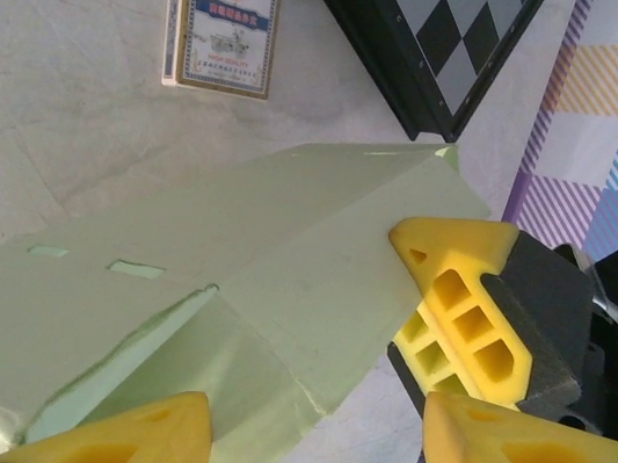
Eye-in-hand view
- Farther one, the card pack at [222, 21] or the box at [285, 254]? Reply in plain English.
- It's the card pack.
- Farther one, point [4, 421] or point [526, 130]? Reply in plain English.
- It's point [526, 130].
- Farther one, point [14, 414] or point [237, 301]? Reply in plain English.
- It's point [237, 301].
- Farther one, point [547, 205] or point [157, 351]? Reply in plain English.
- It's point [547, 205].
